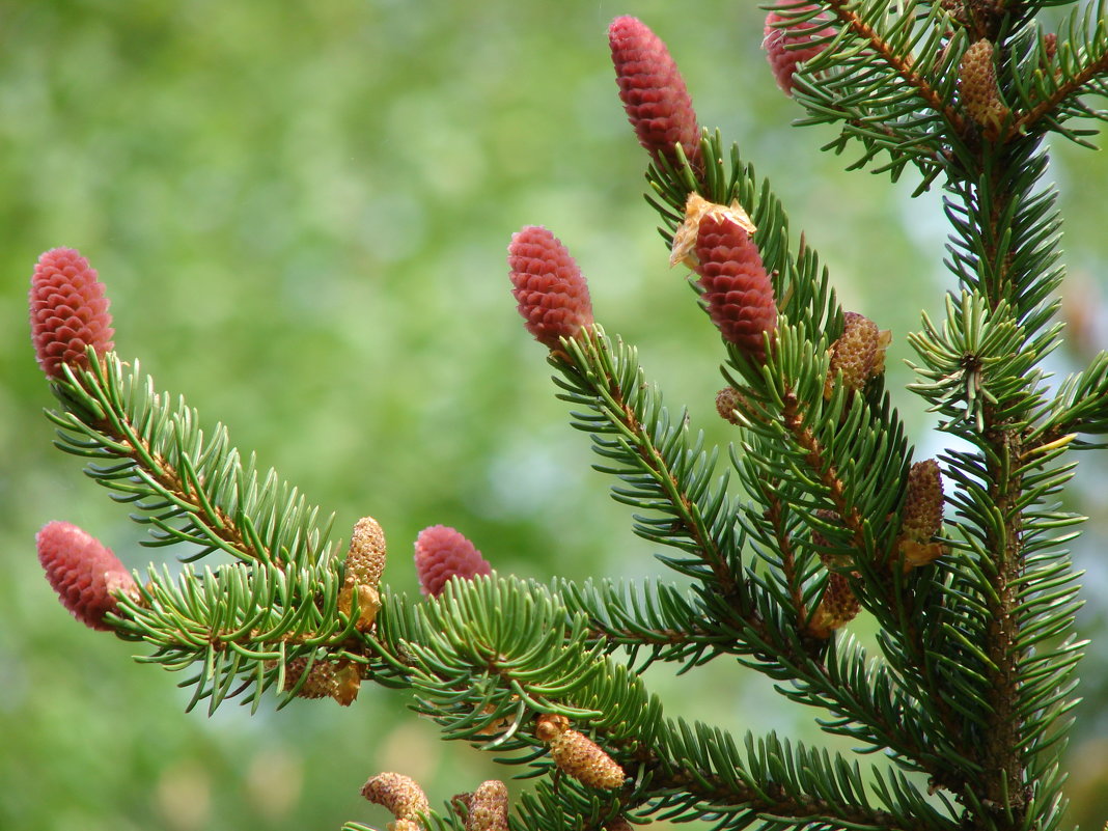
7 in — is the surface at x=306, y=677 closer than that to the camera? Reply YES or NO.
NO
Please compute the straight-line distance between the elongated pink cone seen at x=654, y=92 and the surface at x=226, y=538. (Unit: inches) No need to be exact. Use a full sentence.
distance from the elongated pink cone seen at x=654, y=92 to the surface at x=226, y=538 is roughly 6 in
In this picture, how far from the camera is the brown pollen cone seen at x=363, y=572, in inches? No need to be exact. Use a full sentence.
By my estimate, the brown pollen cone seen at x=363, y=572 is 14 in from the camera.
Tell me the distance from the camera to the elongated pink cone seen at x=654, y=92. (Unit: inches) No need to be exact. Use a full sentence.
Measured from the camera, the elongated pink cone seen at x=654, y=92 is 13 in away.
I want to know how far the surface at x=97, y=571 is from the camera. (Unit: inches) No need to be exact. Use a full sentence.
From the viewpoint of this photo, the surface at x=97, y=571 is 14 in away.
Estimate how far the surface at x=703, y=155 lies from the brown pollen cone seen at x=363, y=572 in the physical scene. (Unit: inches) No need to be exact. Use a full sentence.
As the crow flies, the brown pollen cone seen at x=363, y=572 to the surface at x=703, y=155 is 5 in.
